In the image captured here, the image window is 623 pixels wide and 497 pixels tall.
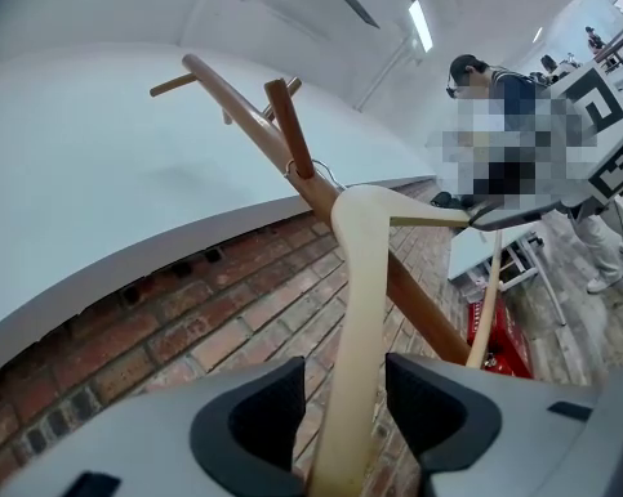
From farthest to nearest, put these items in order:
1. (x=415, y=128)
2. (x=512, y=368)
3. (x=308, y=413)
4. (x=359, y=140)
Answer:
(x=415, y=128) > (x=359, y=140) > (x=512, y=368) > (x=308, y=413)

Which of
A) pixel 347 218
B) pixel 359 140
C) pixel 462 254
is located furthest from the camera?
pixel 359 140

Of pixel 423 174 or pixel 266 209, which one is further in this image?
pixel 423 174

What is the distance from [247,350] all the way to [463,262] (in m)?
1.22

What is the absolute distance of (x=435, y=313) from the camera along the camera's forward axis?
163 millimetres

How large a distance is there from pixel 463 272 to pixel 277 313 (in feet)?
3.47

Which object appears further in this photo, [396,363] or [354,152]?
[354,152]

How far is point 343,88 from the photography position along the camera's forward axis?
95.66 inches

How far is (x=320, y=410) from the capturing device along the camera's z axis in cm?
33.1

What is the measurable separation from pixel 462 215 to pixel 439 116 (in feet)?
14.91

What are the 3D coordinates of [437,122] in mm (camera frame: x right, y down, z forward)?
(2444, -2639, 3106)

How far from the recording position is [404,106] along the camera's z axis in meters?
3.03

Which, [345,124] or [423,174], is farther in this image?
[423,174]

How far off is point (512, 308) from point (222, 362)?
1.90 metres

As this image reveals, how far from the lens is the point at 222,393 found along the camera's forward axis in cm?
4.8

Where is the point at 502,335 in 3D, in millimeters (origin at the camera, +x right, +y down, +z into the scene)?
(860, 389, 579)

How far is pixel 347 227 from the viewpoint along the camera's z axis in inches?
4.89

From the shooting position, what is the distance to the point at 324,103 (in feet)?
5.28

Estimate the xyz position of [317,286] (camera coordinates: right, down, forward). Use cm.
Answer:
(1.7, 10.5, 53.1)

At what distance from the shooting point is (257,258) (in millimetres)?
497

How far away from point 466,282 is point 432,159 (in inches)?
135.22

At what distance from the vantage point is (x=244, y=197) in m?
0.40

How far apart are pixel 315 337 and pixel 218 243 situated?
0.33 meters
